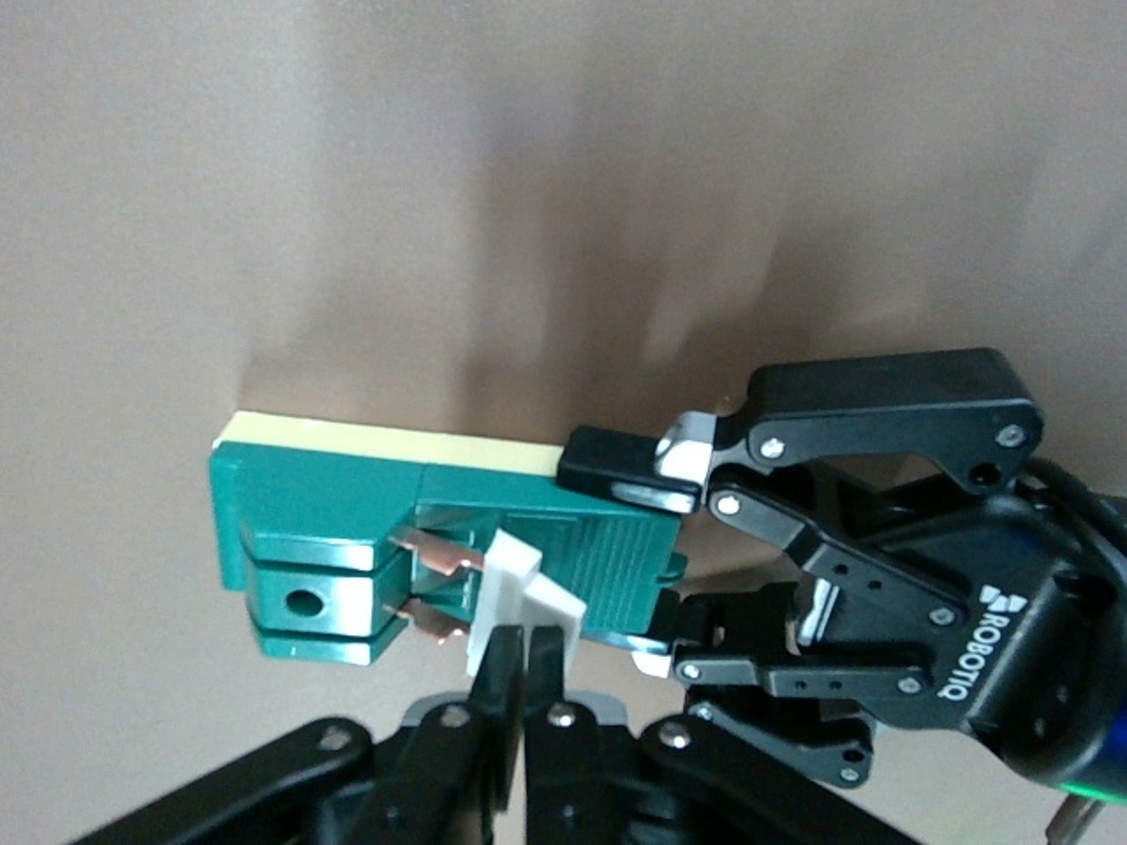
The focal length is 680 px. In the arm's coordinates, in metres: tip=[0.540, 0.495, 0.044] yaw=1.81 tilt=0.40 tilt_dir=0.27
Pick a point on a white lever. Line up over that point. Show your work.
White lever: at (525, 588)
Where the gripper would land: (528, 537)
Gap right in the picture ≈ 0.002 m
Gap up in the picture ≈ 0.024 m, after correcting for the viewing angle (in raw pixels, the point is below the landing spot)
Picture right, in the arm's axes = (cos(yaw), sin(yaw)) = (cos(1.81), sin(1.81)) = (-0.237, 0.972)
Picture up, in the arm's axes = (-sin(yaw), cos(yaw)) = (-0.972, -0.237)
Move = gap right × picture right + gap up × picture up = 0.002 × (-0.237, 0.972) + 0.024 × (-0.972, -0.237) = (-0.024, -0.004) m
Goal = tip + move = (0.540, 0.495) + (-0.024, -0.004) = (0.516, 0.491) m
Length of the move = √((-0.024)² + (-0.004)²) = 0.024 m
Lined up before moving (within 0.02 m)? 0.024 ≥ 0.02, so no
